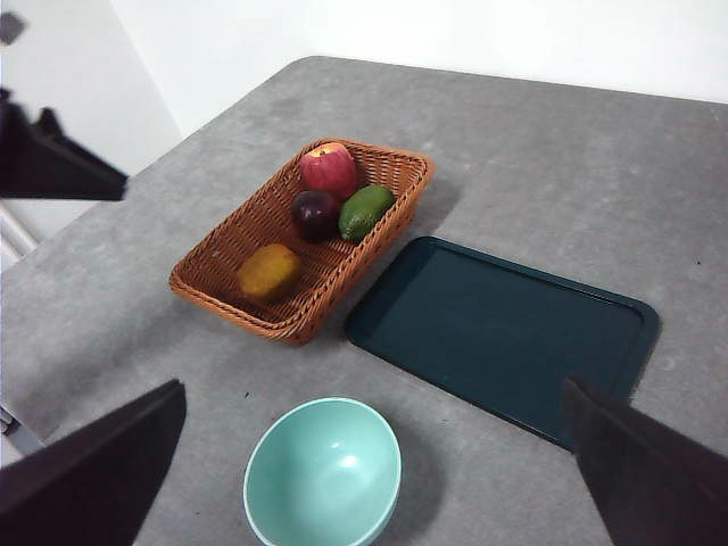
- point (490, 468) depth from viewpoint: 41 cm
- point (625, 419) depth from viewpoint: 10 cm
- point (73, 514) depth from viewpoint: 8 cm
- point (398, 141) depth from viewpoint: 76 cm
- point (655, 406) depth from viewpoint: 42 cm
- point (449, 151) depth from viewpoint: 71 cm
